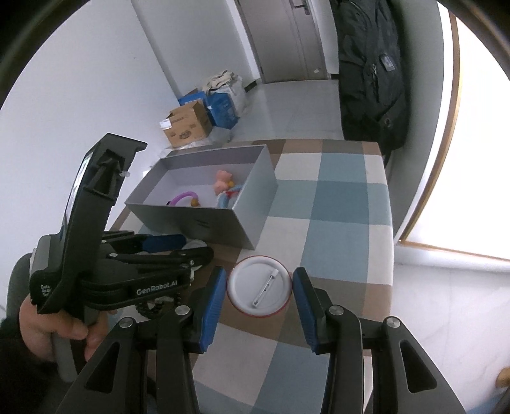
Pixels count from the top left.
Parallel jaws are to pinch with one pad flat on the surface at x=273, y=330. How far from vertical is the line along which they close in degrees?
0

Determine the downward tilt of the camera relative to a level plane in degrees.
45

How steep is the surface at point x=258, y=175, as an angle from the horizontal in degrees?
89

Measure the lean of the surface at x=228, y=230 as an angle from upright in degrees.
0

